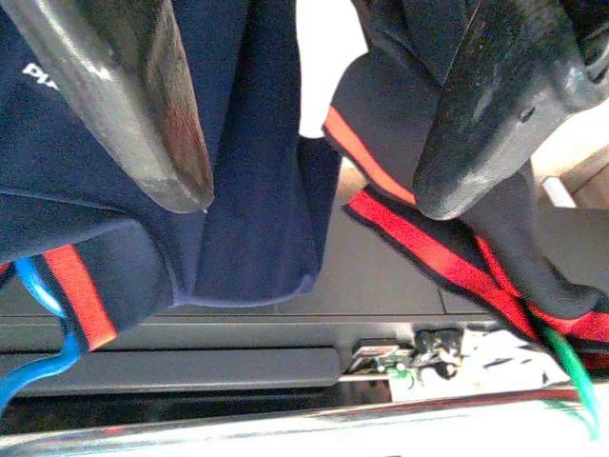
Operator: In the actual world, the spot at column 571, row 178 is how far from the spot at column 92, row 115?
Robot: 145 centimeters
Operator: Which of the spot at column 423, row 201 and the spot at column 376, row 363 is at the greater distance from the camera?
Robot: the spot at column 376, row 363
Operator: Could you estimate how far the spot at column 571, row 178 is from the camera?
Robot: 119 centimeters
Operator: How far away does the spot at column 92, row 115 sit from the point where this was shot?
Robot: 6 centimeters
